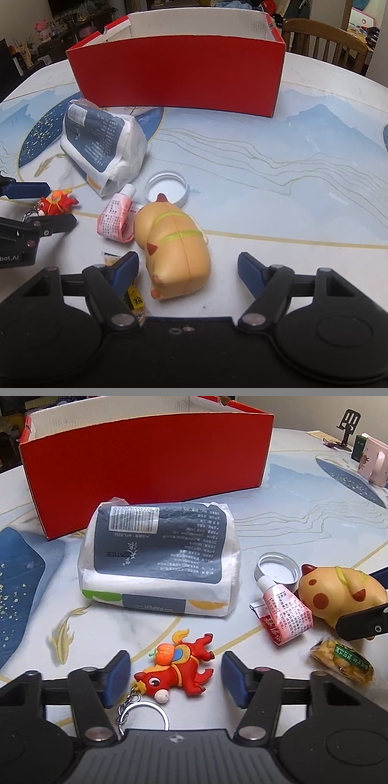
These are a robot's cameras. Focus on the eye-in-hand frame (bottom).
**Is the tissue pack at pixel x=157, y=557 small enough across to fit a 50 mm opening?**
Nope

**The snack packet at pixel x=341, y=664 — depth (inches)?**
I'd say 5.9 in.

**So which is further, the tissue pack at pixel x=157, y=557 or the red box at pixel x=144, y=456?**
I think the red box.

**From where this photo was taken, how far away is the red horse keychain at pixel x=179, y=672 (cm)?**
15.0 cm from the camera.

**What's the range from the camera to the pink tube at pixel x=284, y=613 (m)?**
Roughly 0.165 m from the viewpoint.

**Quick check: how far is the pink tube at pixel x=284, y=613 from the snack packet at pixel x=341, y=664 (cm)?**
~5.7 cm

